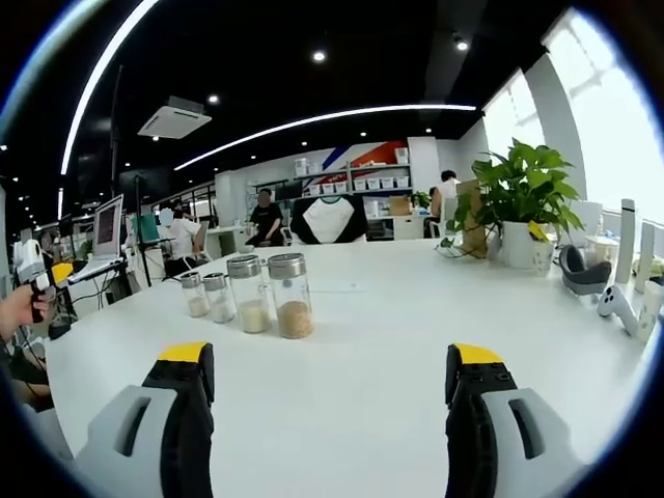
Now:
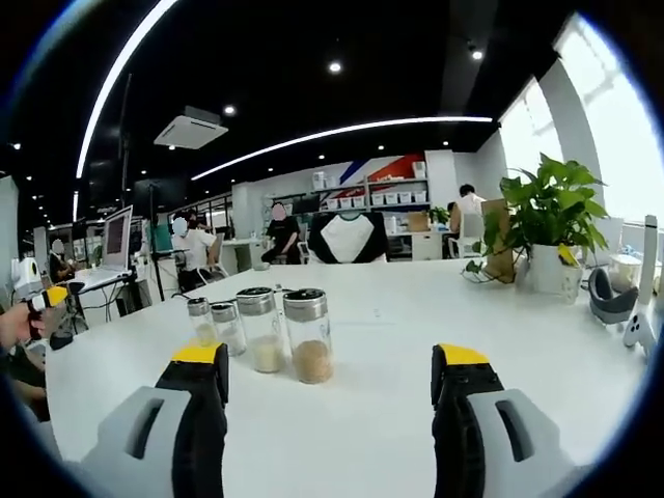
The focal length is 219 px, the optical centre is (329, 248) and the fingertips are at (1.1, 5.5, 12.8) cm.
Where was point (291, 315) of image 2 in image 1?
[274, 274]
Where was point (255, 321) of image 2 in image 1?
[244, 284]
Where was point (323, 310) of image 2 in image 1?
[302, 269]
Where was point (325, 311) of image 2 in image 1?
[304, 271]
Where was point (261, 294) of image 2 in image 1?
[248, 260]
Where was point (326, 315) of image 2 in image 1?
[305, 276]
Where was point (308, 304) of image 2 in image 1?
[289, 263]
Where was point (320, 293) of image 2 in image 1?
[299, 255]
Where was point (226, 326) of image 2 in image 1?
[217, 295]
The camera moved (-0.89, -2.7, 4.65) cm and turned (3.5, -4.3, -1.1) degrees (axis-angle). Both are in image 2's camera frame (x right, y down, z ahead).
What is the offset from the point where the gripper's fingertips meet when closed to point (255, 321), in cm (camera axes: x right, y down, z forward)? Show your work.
Same point in image 1: (244, 284)
Lens distortion: too large to triangulate
Estimated depth ≈ 26.7 cm
Right of the camera ≈ -9.8 cm
Down from the camera ≈ 9.7 cm
From the fingertips = (right, down, depth) - fingertips = (-9.8, 9.7, 26.7) - (1.1, 5.5, 12.8) = (-10.9, 4.2, 13.9) cm
Between the fingers? no
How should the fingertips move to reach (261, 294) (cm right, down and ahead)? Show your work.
Same point in image 1: (248, 260)
Lens distortion: too large to triangulate
Estimated depth ≈ 27.8 cm
Right of the camera ≈ -9.1 cm
Down from the camera ≈ 6.2 cm
From the fingertips = (right, down, depth) - fingertips = (-9.1, 6.2, 27.8) - (1.1, 5.5, 12.8) = (-10.2, 0.7, 15.0) cm
Between the fingers? no
